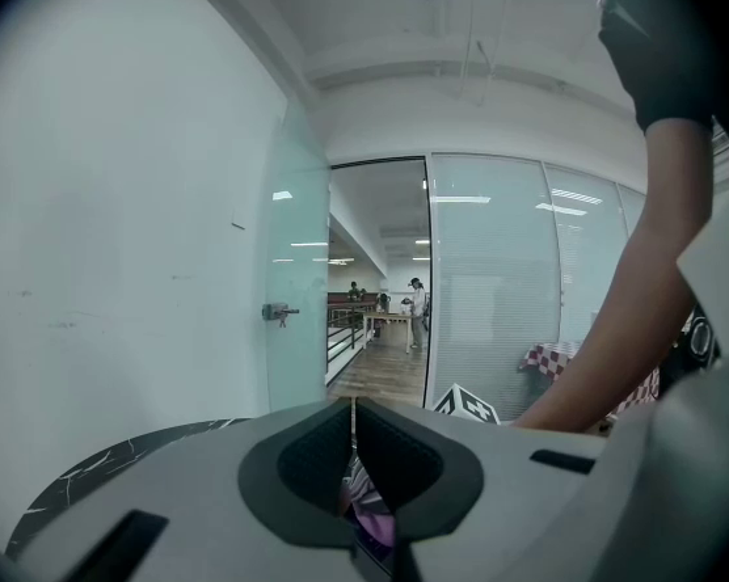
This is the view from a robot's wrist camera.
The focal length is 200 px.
The point at (x=345, y=273) is how far from the camera? Use cm. Number only.
=> 287
What's the range from the camera to the point at (x=518, y=269)? Use cm. Number only.
=> 136
how far between the point at (x=447, y=410) and the point at (x=282, y=163)
Use cm. Number only.
=> 146
Looking at this photo, what's the depth of the point at (x=374, y=414)? Use cm. Number only.
=> 8
What's the range from the camera to the point at (x=282, y=163)? Use cm. Number only.
=> 110
